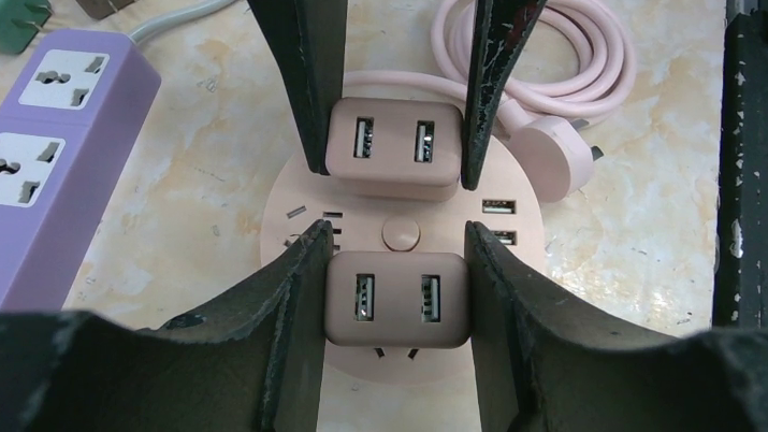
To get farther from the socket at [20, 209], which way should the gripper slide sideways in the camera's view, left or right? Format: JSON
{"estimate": "right"}
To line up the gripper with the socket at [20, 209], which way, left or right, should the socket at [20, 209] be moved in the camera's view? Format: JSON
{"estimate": "right"}
